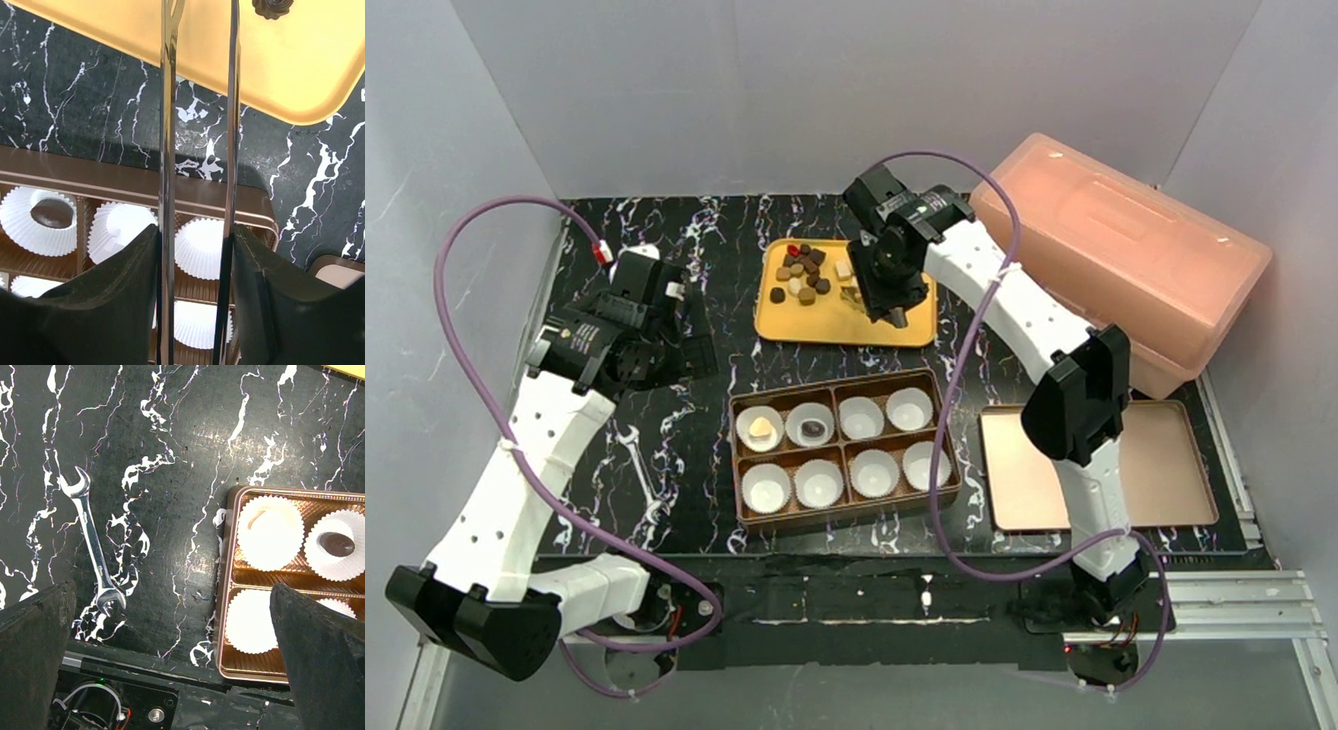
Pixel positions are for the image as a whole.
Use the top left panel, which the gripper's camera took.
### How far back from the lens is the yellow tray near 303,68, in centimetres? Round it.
25

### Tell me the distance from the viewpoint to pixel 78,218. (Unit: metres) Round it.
0.27

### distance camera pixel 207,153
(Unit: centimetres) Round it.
29

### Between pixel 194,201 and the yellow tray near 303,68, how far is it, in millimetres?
133

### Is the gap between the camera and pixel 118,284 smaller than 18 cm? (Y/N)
Y

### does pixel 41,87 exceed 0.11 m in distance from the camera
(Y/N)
Y

